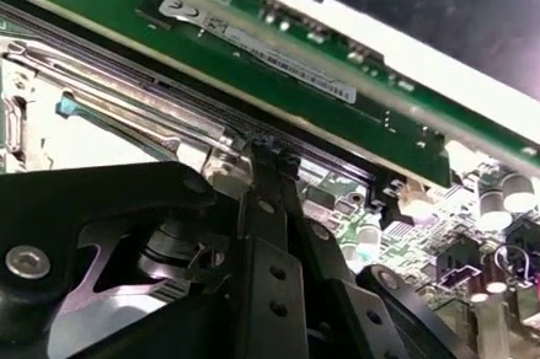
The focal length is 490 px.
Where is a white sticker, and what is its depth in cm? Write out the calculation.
Position in the image: (299, 73)
Edges: (163, 2), (355, 96)
Apparent size = sqrt((355 - 163)^2 + (96 - 2)^2) = 214 px
Actual size ≈ 4.7 cm
Distance = focal length * actual size / apparent size = 490 * 4.7 / 214 = 10.8 cm
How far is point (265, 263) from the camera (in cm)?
9.2
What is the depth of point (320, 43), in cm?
4.7
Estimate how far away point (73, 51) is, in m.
0.140
